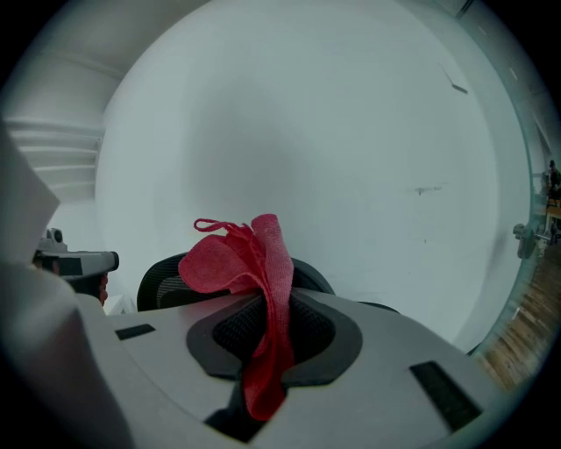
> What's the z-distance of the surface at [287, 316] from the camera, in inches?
About 3.6 inches from the camera.
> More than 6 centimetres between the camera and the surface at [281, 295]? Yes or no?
yes
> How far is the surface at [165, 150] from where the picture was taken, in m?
The surface at [165, 150] sits about 0.277 metres away.
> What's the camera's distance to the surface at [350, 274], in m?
The depth is 0.222 metres.
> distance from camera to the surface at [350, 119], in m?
Estimated at 0.179 metres.
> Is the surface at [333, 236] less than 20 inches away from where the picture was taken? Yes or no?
yes
